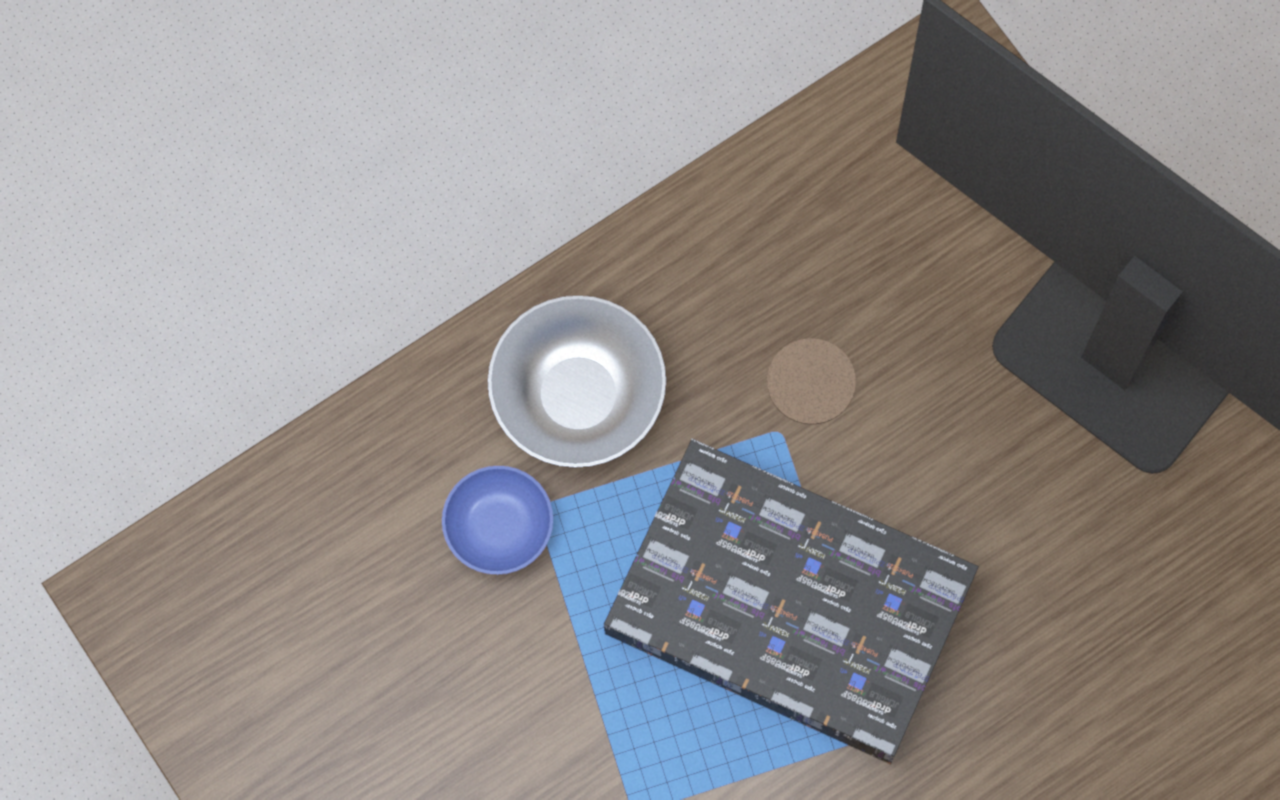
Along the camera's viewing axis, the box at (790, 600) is ten feet out.
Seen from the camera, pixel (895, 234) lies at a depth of ten feet.
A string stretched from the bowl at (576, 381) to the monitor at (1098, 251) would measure two feet.
